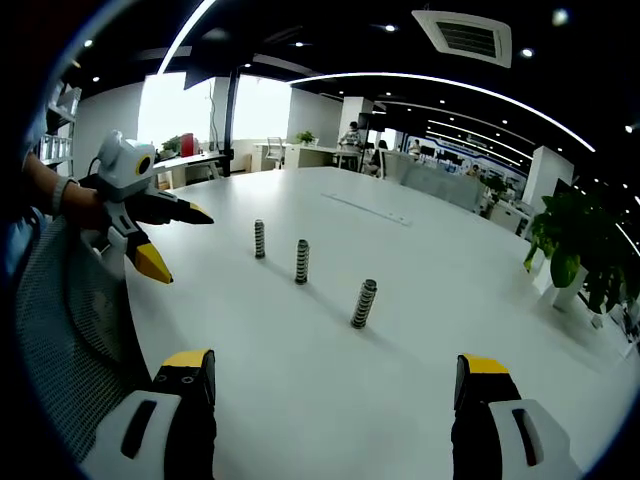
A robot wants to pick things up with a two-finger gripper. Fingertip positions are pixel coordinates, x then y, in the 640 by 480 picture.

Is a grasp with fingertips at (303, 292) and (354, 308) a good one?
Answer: No

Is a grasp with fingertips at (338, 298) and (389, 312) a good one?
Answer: Yes

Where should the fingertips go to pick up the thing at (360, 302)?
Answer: [[348, 305], [378, 305]]

